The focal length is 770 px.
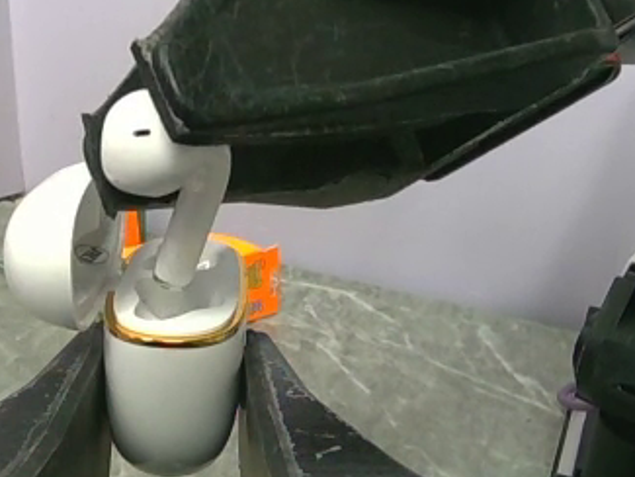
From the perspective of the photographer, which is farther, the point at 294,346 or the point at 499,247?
the point at 499,247

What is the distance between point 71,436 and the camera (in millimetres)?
91

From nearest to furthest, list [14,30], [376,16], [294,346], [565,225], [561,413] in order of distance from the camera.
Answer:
[376,16], [561,413], [294,346], [565,225], [14,30]

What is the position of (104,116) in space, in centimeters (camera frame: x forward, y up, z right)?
(10.6, 1.7, -3.0)

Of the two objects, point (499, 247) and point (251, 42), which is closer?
point (251, 42)

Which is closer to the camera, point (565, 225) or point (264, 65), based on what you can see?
point (264, 65)

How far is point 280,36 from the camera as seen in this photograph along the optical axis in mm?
105

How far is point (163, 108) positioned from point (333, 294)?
67.6cm

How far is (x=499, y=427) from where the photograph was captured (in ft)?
1.894

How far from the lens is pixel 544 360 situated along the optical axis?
67.3cm

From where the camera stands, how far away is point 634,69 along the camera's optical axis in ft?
2.211

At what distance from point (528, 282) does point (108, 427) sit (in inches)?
27.12

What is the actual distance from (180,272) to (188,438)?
2.6cm

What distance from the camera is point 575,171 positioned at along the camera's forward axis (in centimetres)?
72.0

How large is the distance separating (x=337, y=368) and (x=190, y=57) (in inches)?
21.87

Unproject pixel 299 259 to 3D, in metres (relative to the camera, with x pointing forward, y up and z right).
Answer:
(0.863, -0.023, -0.022)

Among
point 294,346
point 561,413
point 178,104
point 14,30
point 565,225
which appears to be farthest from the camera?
point 14,30

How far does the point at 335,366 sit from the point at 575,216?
26.9 centimetres

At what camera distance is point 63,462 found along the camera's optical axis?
8.7 centimetres

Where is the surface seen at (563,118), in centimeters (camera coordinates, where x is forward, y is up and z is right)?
(70.6, 10.5, 21.3)

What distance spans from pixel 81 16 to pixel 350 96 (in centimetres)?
85.7

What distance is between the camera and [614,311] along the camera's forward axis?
43.6 centimetres

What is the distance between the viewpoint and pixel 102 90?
900 mm
